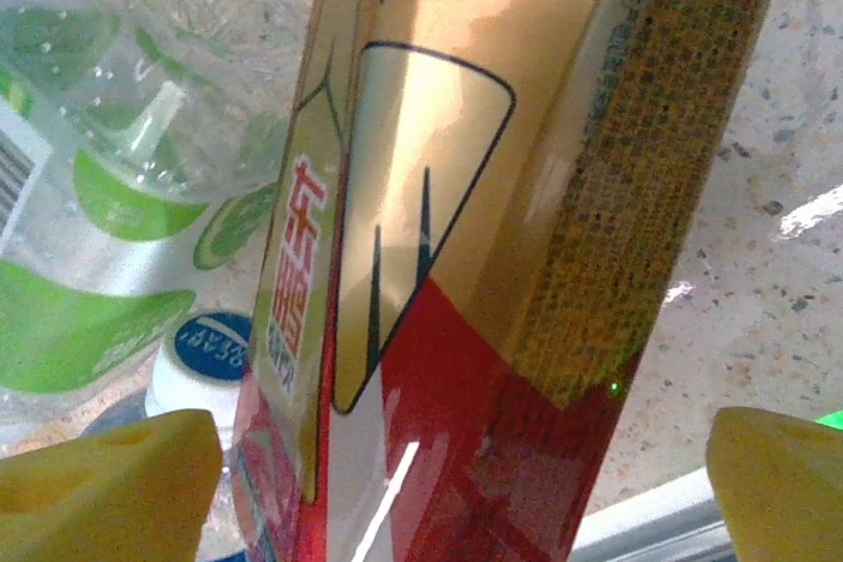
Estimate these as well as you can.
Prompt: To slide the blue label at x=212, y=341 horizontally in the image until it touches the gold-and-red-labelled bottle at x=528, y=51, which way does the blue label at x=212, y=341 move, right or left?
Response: Right

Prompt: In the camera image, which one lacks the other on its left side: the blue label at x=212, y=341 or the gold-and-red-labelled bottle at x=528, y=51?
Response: The blue label

